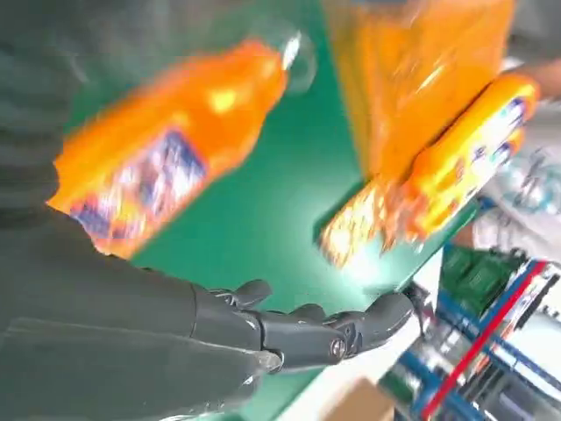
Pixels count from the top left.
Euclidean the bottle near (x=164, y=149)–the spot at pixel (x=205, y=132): 3.0 centimetres
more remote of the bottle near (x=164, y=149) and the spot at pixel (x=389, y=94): The spot at pixel (x=389, y=94)
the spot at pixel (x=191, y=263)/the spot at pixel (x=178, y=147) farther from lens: The spot at pixel (x=191, y=263)
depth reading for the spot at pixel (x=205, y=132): 26.2 centimetres
